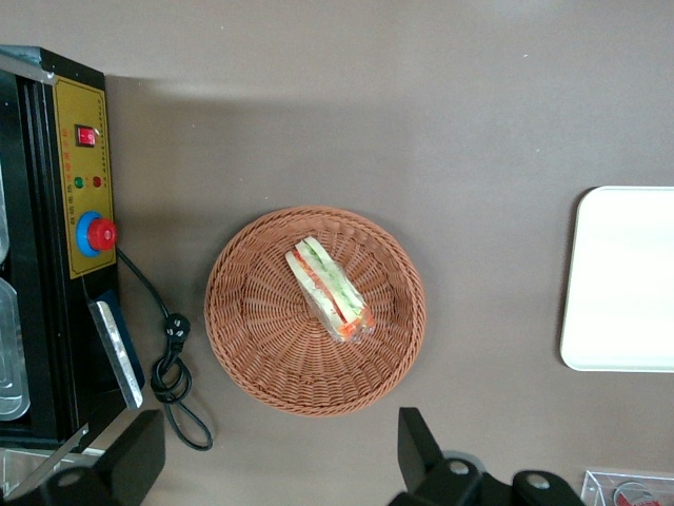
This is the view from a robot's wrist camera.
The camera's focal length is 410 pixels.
The flat cream-beige rectangular tray at 620,279 — depth? Round it. 23 inches or so.
For this image, is the round reddish-brown wicker basket at 253,337 less than 10 inches away from the camera? no
Out of the surface at 466,30 and the surface at 205,333, which one is the farther away? The surface at 205,333 is farther.
Please compute the straight-line distance between the round reddish-brown wicker basket at 253,337 and the flat cream-beige rectangular tray at 620,279. Round it. Somewhere around 21 inches.
How far from the camera would you say the surface at 495,225 is? Round it. 22 inches.
I need to know: is the surface at 549,156 over 30 inches from the camera? no
